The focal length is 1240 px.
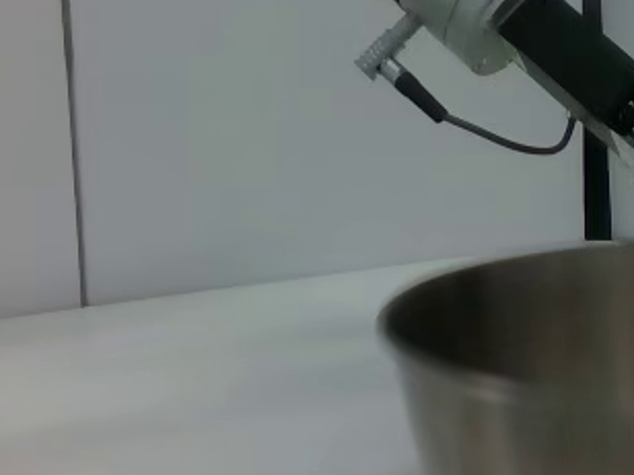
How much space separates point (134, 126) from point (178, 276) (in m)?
0.113

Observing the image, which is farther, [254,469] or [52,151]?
[52,151]

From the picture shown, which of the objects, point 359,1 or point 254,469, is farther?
point 359,1

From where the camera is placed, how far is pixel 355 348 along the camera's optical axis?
0.738 m

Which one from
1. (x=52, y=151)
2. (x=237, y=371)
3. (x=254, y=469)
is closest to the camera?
(x=254, y=469)

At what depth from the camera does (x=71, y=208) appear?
87.4cm

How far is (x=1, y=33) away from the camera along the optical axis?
0.837m

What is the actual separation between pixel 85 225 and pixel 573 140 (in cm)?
40.1

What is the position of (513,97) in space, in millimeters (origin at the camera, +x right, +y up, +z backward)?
(157, 112, -988)

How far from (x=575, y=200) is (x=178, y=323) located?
376mm

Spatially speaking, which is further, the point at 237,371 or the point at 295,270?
the point at 295,270

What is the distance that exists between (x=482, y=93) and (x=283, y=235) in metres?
0.197

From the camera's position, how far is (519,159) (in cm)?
99.9

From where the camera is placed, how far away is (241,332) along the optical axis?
79.4 centimetres

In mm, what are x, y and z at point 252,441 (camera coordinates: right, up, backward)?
(-29, -93, -584)

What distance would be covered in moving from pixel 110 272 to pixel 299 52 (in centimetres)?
20.6

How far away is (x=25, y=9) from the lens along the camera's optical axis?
839 mm

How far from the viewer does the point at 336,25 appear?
0.919 m

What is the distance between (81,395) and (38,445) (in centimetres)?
7.5

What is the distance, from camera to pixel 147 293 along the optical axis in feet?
2.967

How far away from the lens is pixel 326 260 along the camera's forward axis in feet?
3.116

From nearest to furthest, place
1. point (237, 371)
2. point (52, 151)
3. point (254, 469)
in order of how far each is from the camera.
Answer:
point (254, 469) < point (237, 371) < point (52, 151)

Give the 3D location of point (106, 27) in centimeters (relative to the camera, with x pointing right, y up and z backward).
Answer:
(-14.2, 14.3, -86.0)
